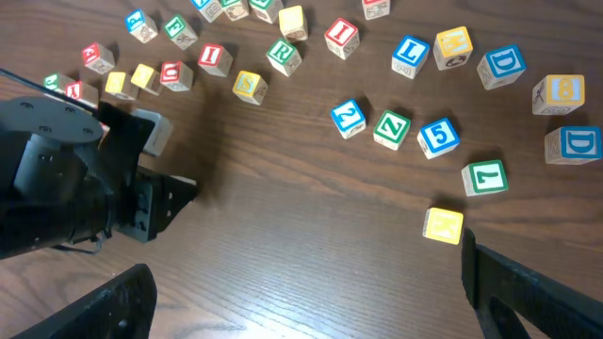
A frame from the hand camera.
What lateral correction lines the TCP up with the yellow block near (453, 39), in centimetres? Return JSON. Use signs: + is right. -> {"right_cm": 16.5}
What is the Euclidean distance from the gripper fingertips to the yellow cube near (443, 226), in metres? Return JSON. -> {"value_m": 0.249}
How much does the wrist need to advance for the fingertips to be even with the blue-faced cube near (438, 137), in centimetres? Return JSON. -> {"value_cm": 22.6}
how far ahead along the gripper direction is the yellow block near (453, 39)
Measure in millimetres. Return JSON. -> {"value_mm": 284}
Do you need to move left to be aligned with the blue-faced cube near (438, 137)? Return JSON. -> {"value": false}
